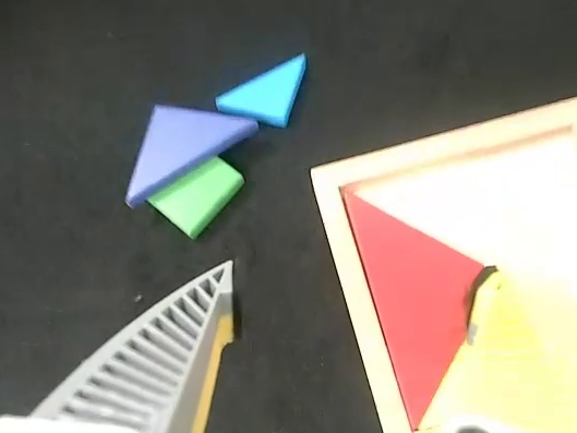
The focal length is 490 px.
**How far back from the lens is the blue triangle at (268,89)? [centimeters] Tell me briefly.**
The camera sees the blue triangle at (268,89) at a depth of 22.1cm.

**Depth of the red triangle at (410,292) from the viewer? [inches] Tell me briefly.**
The red triangle at (410,292) lies at roughly 7.7in from the camera.

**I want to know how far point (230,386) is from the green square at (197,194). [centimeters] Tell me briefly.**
The segment joining point (230,386) and the green square at (197,194) has a length of 7.9cm.

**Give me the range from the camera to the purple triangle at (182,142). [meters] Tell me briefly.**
The depth of the purple triangle at (182,142) is 0.209m.

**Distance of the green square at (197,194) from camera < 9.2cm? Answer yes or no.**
No.

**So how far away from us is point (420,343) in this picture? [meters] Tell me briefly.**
Measured from the camera, point (420,343) is 0.191m away.

